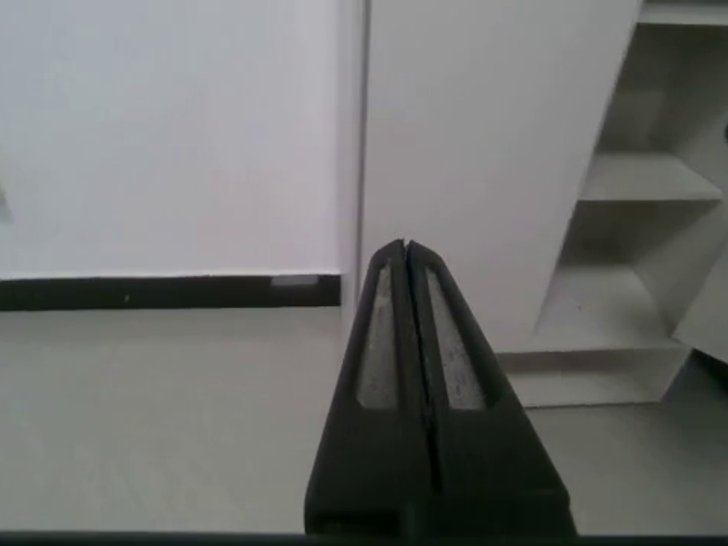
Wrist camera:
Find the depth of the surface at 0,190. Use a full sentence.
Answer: In this image, the depth of the surface at 0,190 is roughly 81.8 centimeters.
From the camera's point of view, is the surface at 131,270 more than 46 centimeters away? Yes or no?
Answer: Yes.
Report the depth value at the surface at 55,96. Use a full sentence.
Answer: The scene depth at the surface at 55,96 is 75.0 centimeters.
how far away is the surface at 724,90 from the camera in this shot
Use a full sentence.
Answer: The distance from the camera to the surface at 724,90 comes out to 68.9 centimeters.
